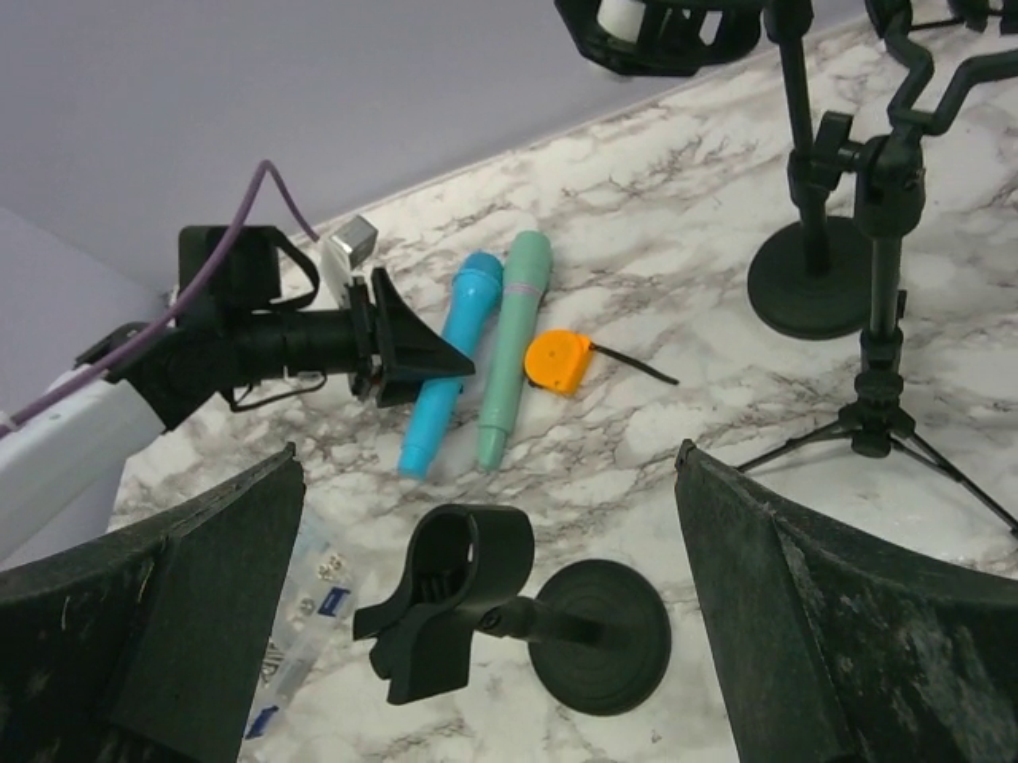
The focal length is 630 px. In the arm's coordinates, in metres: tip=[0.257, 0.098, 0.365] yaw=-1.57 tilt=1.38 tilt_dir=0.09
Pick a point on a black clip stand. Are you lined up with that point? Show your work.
Black clip stand: at (595, 628)
Spot straight below the gripper: (734, 624)
Gap right in the picture ≈ -0.094 m
Gap up in the picture ≈ 0.002 m
Picture right, in the arm's axes = (cos(yaw), sin(yaw)) = (cos(-1.57), sin(-1.57)) = (0.001, -1.000)
Picture up, in the arm's axes = (-sin(yaw), cos(yaw)) = (1.000, 0.001)
Move = gap right × picture right + gap up × picture up = -0.094 × (0.001, -1.000) + 0.002 × (1.000, 0.001) = (0.002, 0.094) m
Goal = tip + move = (0.257, 0.098) + (0.002, 0.094) = (0.259, 0.192) m
Distance to move = √(0.002² + 0.094²) = 0.094 m
Lined up (within 0.02 m)? 0.094 ≥ 0.02, so no
